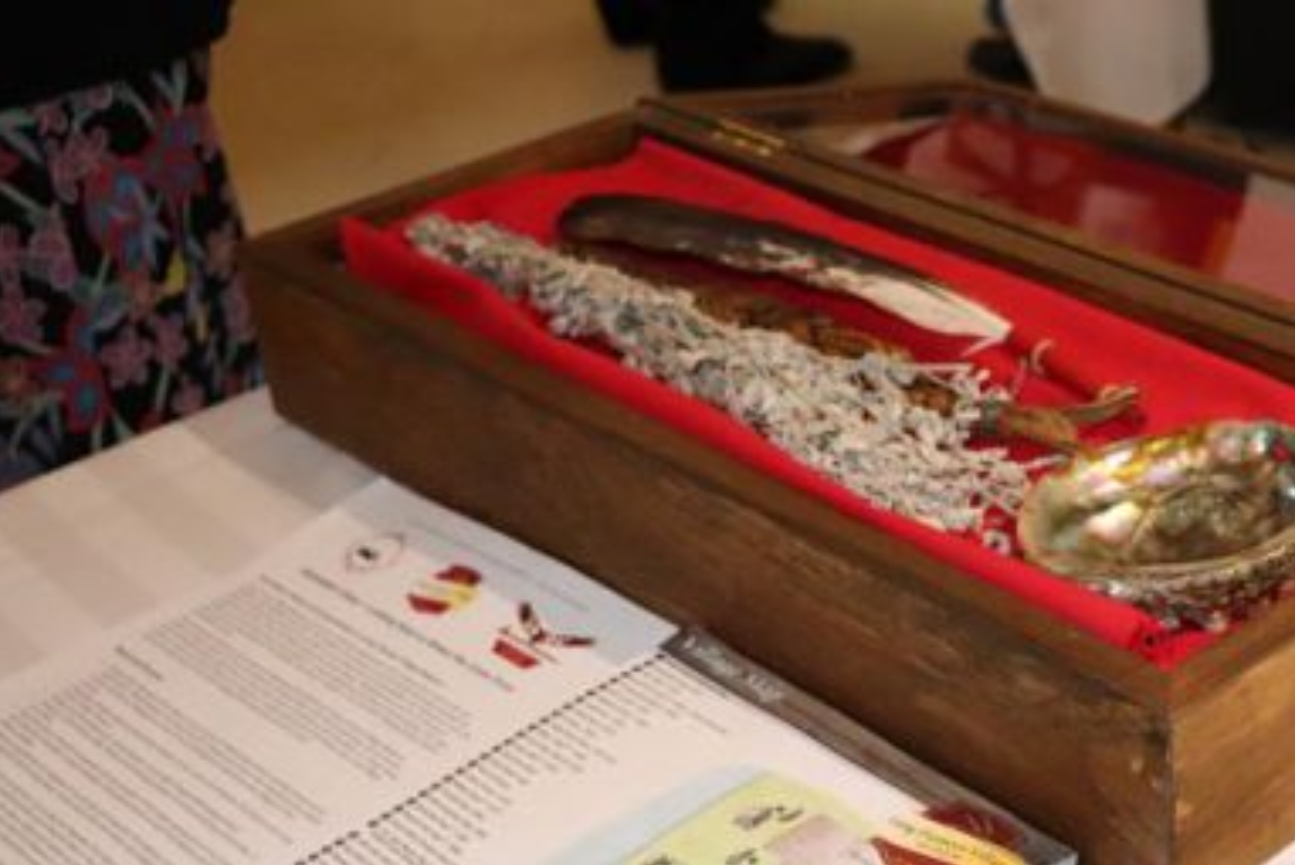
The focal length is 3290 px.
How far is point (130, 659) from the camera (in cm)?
134.8
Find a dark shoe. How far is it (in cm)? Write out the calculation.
Pixel: (747, 59)
Edges: (662, 59), (855, 59)
Size in pixels = 855 - 662 = 193 px
True size ≈ 22.6 cm
Depth = focal length · true size / size in pixels = 3290 · 22.6 / 193 = 385.3 cm
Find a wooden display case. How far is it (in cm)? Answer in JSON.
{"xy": [927, 615], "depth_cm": 123.4}
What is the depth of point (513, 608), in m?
1.364
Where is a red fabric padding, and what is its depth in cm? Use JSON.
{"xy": [1025, 306], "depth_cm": 147.2}
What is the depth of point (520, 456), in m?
1.385
